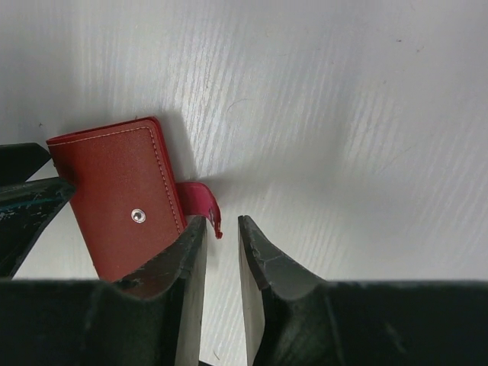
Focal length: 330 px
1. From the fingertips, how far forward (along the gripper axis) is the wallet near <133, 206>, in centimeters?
around 2.9 cm
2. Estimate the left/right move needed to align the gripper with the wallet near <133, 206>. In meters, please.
0.051 m left
